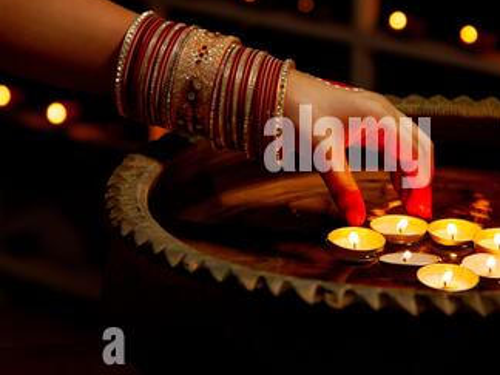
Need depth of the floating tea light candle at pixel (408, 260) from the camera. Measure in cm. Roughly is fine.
94 cm.
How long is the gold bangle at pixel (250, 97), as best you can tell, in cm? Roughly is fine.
Approximately 6 cm.
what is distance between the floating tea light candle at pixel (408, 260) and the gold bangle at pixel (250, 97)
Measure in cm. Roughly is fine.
Approximately 15 cm.
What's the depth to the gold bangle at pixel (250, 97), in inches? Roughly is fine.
Somewhere near 39 in.
